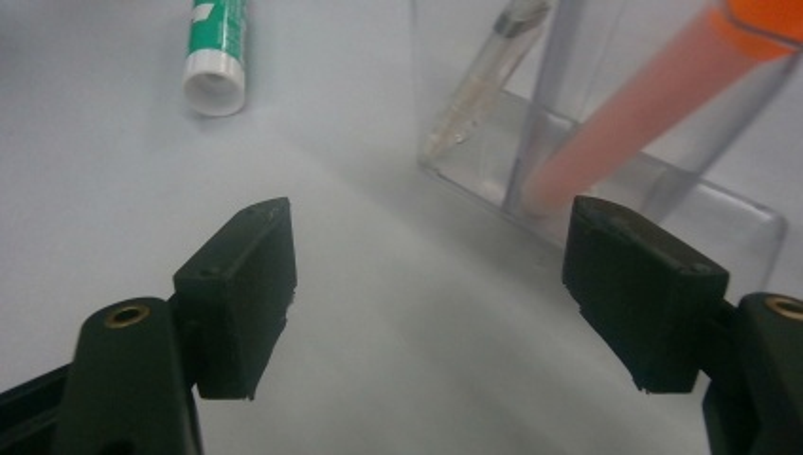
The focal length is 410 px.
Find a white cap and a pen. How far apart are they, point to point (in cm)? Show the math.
White cap: at (213, 69), depth ≈ 16.6 cm
Pen: at (512, 40), depth ≈ 12.3 cm
Offset in the image plane ≈ 11.0 cm
Depth offset = 16.6 - 12.3 = 4.3 cm
Straight-line distance = sqrt(offset in the image plane^2 + depth offset^2) = sqrt(11.0^2 + 4.3^2) = 11.8 cm
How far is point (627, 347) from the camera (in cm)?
8.1
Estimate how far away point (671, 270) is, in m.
0.069
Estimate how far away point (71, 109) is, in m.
0.195
